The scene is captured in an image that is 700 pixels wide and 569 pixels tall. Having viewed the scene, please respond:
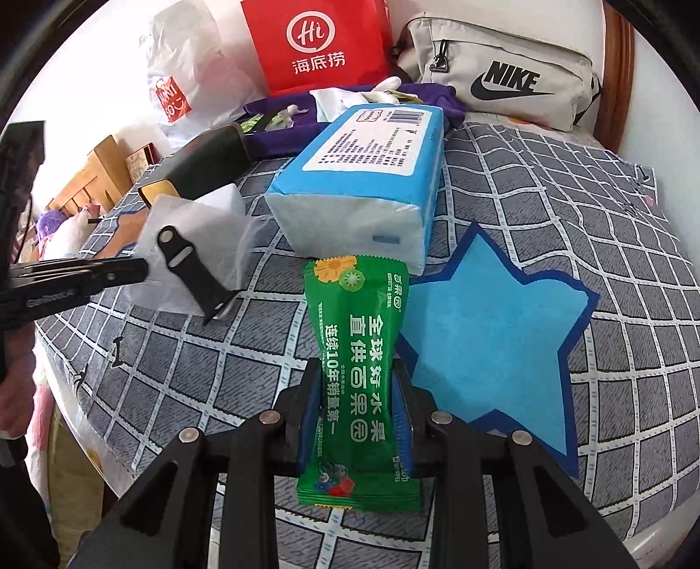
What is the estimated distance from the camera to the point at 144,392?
138mm

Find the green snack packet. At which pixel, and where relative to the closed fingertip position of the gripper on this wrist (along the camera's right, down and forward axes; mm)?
[358,363], offset (0, -9, -17)

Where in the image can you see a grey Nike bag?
(503, 70)

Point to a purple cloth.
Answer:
[280,127]

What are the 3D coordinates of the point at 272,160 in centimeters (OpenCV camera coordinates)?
(-10.1, -16.6, 28.4)

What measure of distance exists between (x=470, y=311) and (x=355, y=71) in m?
0.439

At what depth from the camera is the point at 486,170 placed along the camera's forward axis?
215 mm

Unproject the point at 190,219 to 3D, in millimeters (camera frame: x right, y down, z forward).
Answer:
(-125, -59, 169)

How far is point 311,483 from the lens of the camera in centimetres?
9.7

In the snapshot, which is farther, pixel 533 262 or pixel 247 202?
pixel 247 202

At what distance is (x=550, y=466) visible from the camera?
48 mm

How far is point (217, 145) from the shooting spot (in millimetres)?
230

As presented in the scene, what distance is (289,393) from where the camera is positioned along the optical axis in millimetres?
91

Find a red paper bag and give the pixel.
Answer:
(315, 43)

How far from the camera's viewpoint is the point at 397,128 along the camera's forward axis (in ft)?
0.527

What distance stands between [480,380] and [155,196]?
32.4 centimetres

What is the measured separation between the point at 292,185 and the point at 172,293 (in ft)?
0.375

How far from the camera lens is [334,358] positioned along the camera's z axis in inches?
4.46

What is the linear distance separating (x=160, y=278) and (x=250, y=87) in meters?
0.458

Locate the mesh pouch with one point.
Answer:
[197, 245]

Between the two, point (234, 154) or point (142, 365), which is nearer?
point (142, 365)

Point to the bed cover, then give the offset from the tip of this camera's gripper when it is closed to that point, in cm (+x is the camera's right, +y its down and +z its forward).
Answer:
(568, 184), offset (22.6, -15.8, 7.1)

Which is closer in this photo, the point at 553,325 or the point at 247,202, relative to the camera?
the point at 553,325
